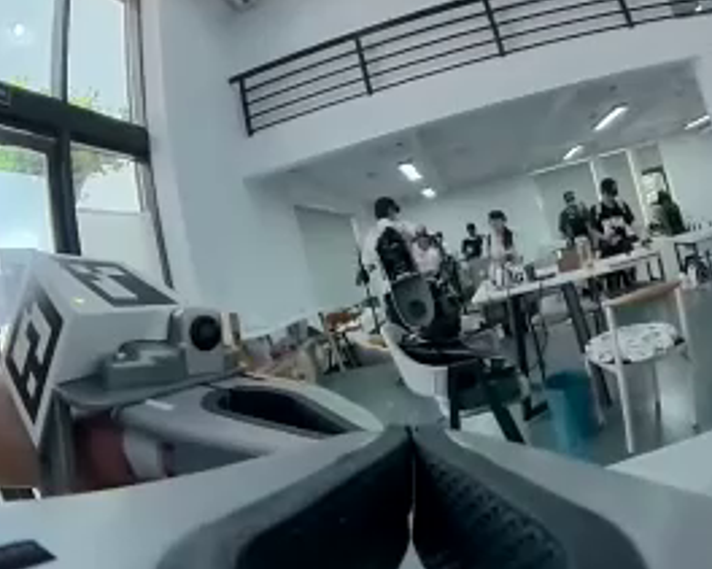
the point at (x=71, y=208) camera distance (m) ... 2.66
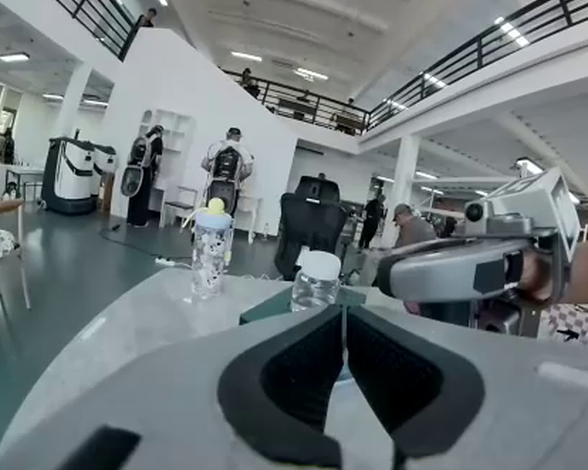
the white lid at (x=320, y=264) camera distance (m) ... 0.35
